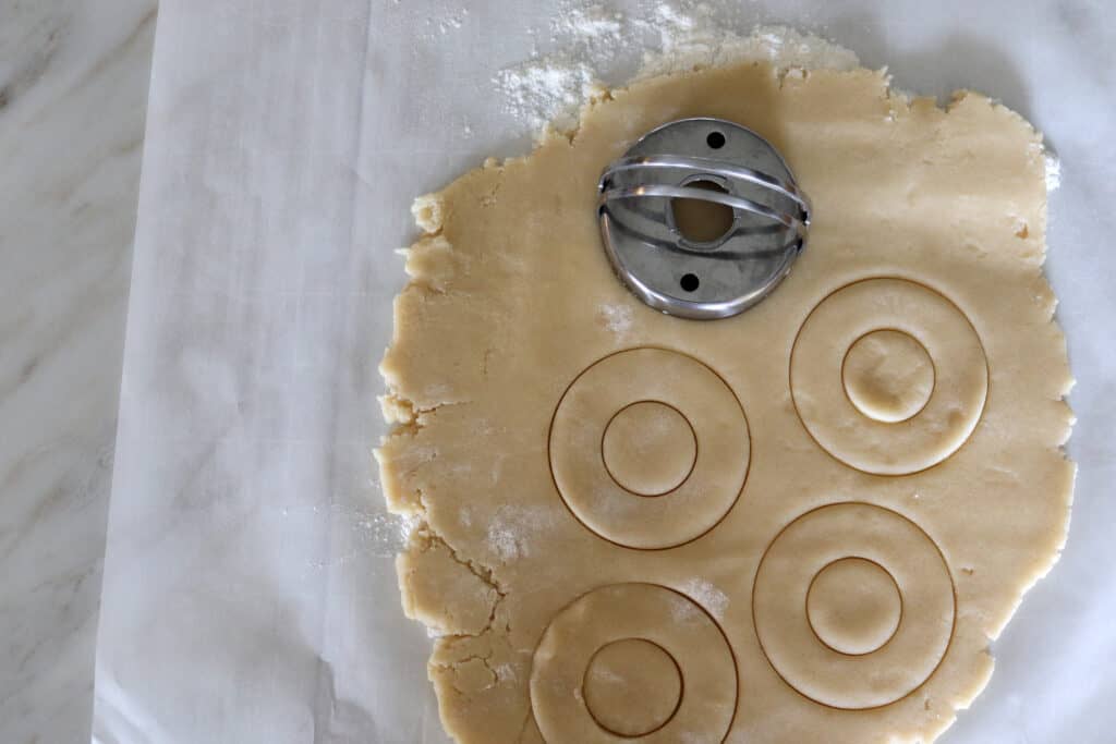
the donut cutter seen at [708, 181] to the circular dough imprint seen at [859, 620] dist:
15.7 centimetres.
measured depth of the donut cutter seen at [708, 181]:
48.3 centimetres.
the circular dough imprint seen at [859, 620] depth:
46.2 centimetres.
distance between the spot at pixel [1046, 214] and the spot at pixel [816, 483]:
12.7 centimetres.
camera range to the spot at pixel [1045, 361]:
47.8 centimetres.
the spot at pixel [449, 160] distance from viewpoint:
50.5 centimetres.
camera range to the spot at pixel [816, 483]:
47.0 centimetres.
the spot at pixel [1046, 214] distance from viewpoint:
48.9 centimetres.
